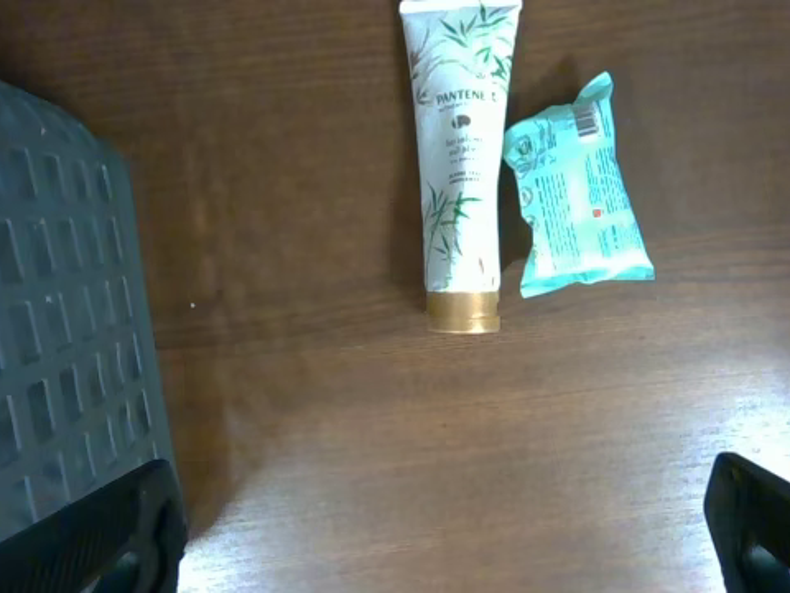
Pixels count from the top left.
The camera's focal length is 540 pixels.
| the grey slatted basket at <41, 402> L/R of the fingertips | left |
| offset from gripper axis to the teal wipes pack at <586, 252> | right by 9 centimeters and down by 5 centimeters |
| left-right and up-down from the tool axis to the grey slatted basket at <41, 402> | left by 19 centimeters and down by 8 centimeters |
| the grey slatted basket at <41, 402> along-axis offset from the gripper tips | 13 centimeters |
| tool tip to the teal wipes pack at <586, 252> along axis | 24 centimeters |
